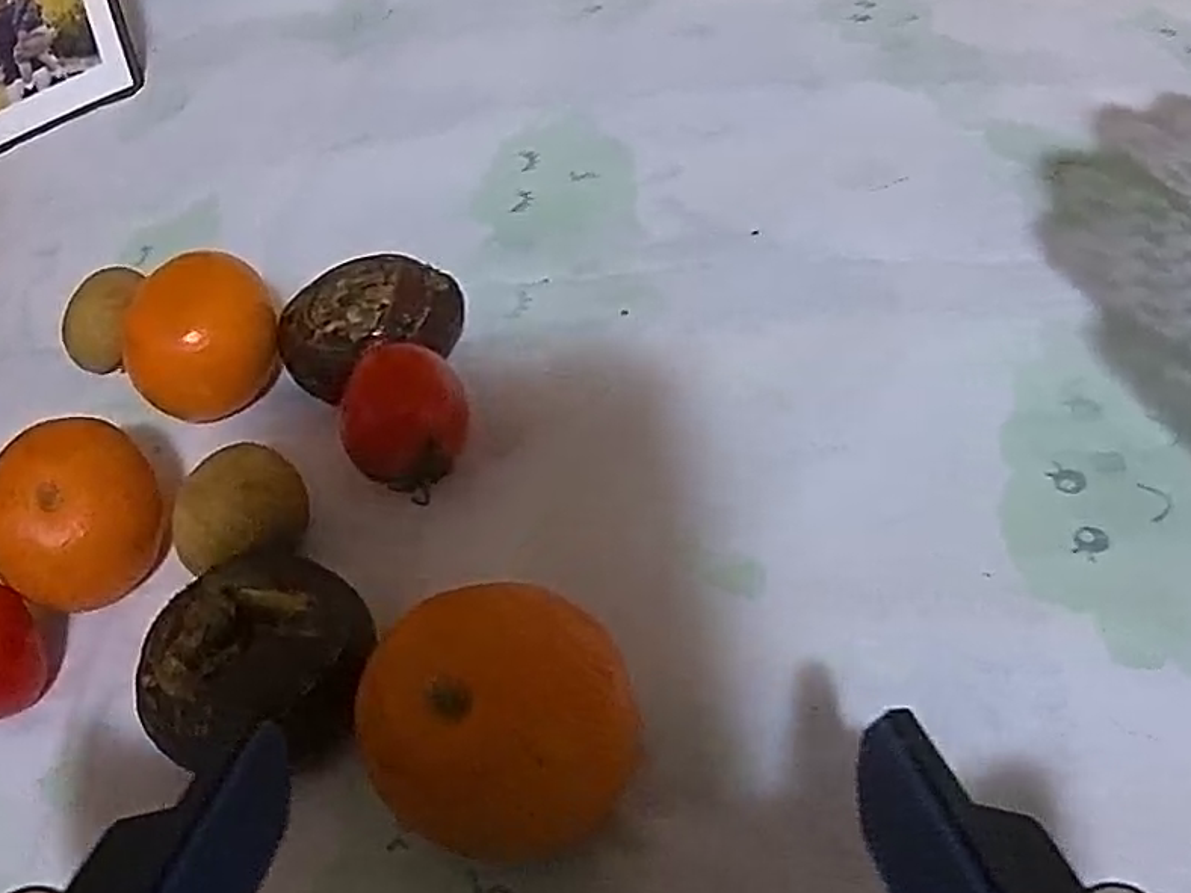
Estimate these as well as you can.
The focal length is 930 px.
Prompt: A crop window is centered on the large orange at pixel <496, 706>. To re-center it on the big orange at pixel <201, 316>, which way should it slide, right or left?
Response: Left.

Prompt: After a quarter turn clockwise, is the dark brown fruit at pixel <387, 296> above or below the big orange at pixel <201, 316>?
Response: Below.

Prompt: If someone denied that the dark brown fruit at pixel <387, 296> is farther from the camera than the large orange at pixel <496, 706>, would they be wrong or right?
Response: Wrong.

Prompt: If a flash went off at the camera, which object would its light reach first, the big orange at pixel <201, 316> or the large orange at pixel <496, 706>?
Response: The large orange.

